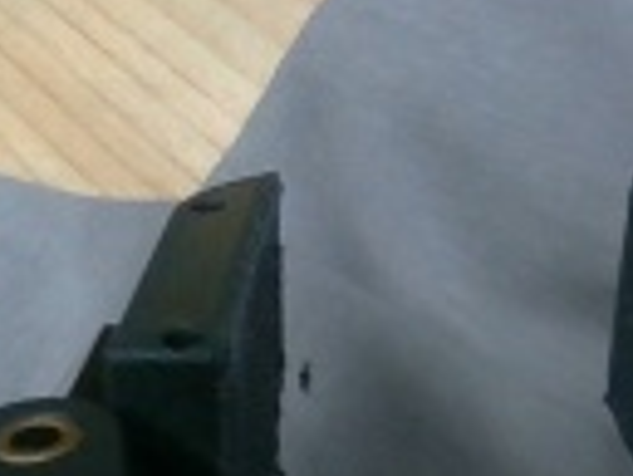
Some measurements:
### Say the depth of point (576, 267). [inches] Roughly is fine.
5 in

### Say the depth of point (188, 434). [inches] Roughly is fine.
3 in

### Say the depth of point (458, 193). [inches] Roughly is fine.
6 in

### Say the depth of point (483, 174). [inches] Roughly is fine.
6 in

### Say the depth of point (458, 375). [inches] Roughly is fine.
5 in

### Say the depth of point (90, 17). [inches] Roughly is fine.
7 in

